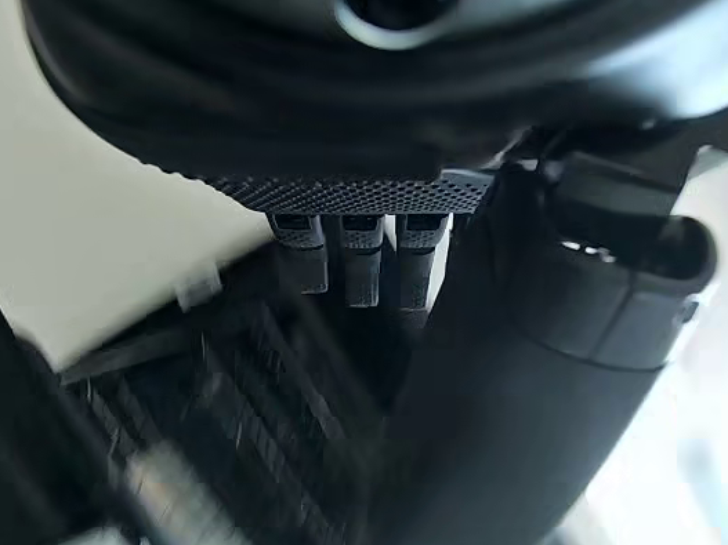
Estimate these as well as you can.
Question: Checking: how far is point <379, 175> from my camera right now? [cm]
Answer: about 6.2 centimeters

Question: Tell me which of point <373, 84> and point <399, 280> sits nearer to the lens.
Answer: point <373, 84>

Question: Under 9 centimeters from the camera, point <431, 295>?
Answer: no

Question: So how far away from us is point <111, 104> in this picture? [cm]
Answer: about 5.6 centimeters

